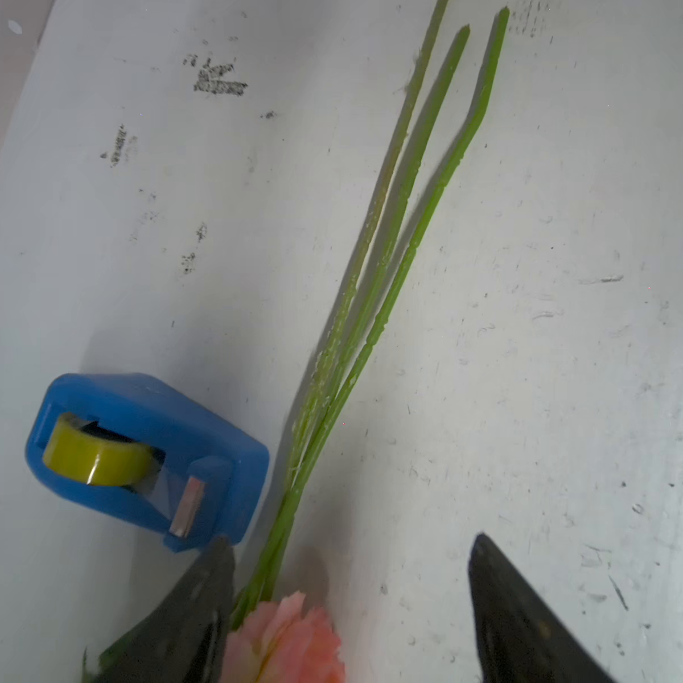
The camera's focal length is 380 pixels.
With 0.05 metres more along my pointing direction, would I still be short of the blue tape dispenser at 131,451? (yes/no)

yes

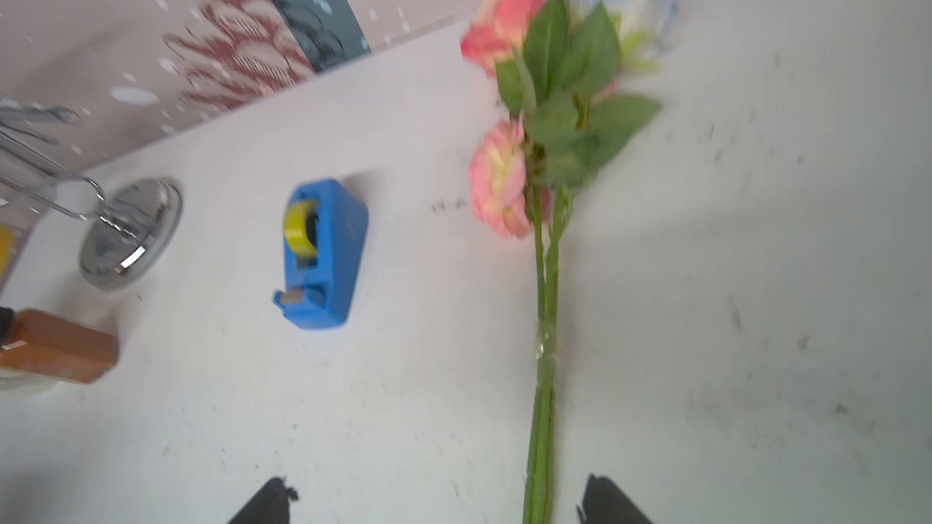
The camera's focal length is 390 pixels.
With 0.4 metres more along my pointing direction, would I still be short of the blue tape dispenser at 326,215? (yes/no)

no

